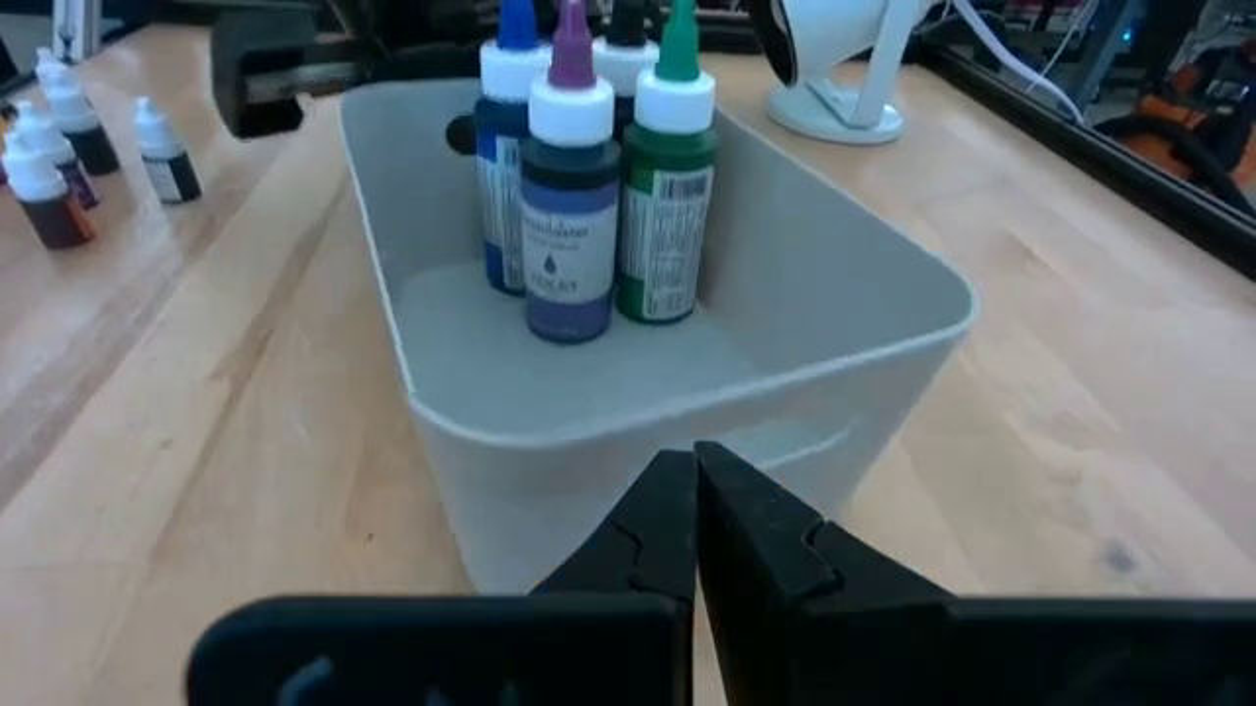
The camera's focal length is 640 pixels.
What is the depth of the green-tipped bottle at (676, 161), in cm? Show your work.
Actual size ≈ 3.3 cm
Edges: (624, 159), (714, 164)
Apparent size = √((714 - 624)² + (164 - 159)²) = 90 px
Distance = focal length · actual size / apparent size = 640 · 3.3 / 90 = 23.5 cm
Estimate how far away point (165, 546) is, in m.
0.176
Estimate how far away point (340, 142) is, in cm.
39.0
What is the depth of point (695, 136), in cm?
22.4
